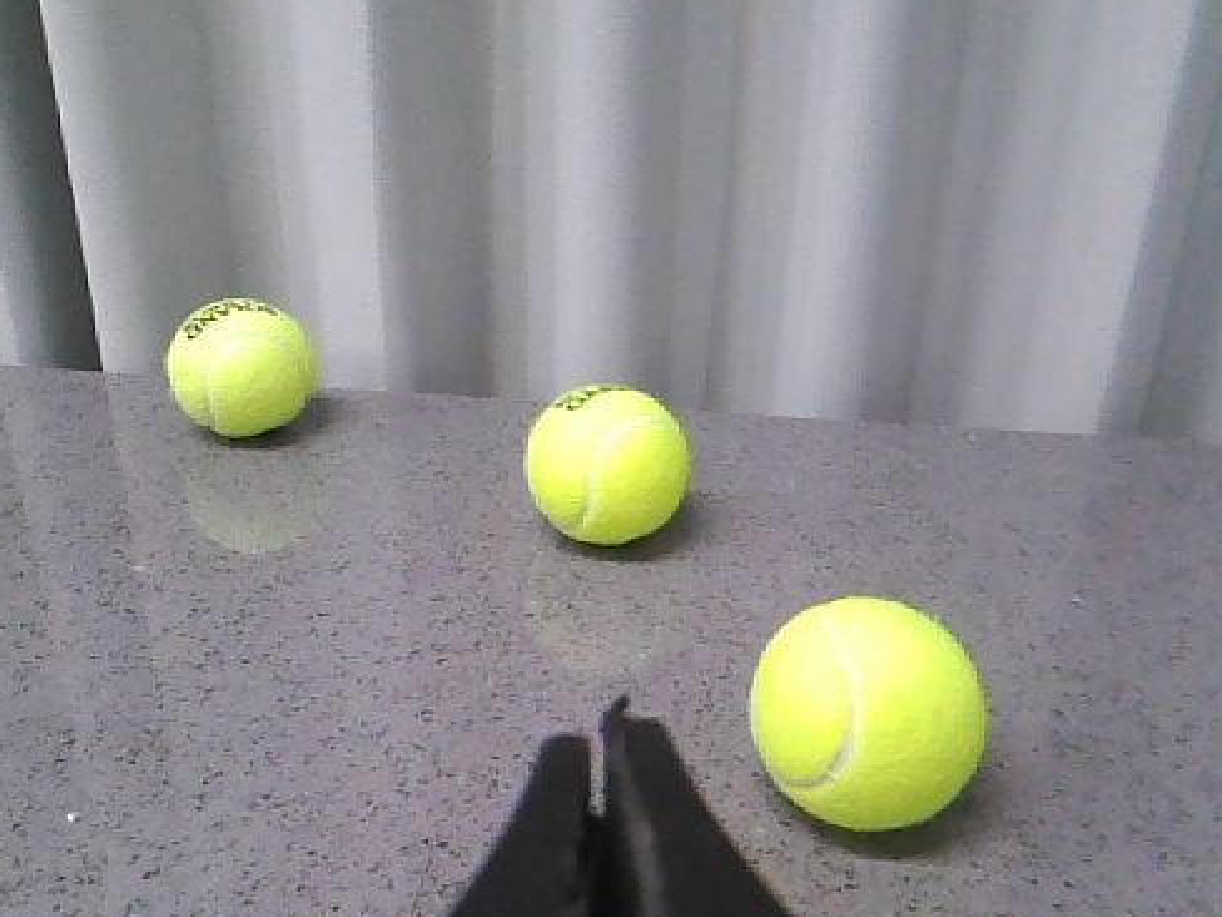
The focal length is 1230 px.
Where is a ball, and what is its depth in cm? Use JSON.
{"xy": [867, 687], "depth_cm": 33.8}
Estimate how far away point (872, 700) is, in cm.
33.7
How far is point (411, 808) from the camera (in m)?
0.370
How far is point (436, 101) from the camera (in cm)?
63.6
